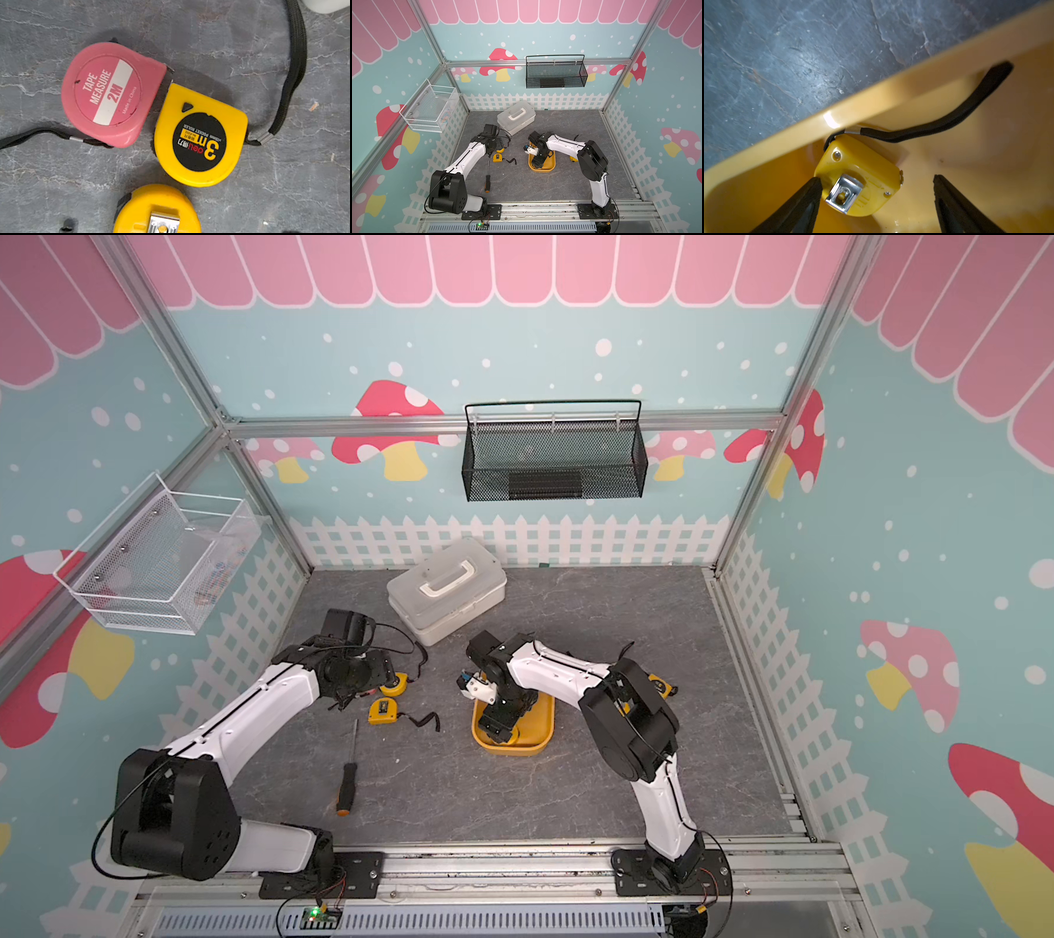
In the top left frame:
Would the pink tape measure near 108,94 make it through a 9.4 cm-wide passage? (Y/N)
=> Y
